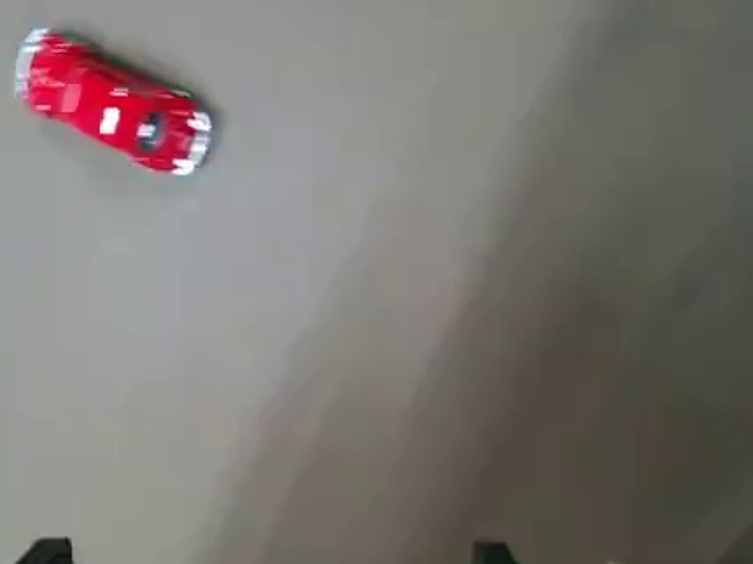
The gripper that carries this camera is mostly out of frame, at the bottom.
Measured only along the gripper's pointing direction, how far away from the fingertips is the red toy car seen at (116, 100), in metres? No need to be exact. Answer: approximately 0.24 m
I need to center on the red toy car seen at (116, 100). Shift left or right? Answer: left
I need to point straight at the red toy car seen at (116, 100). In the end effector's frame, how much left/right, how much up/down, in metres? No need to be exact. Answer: left by 0.10 m; up by 0.15 m
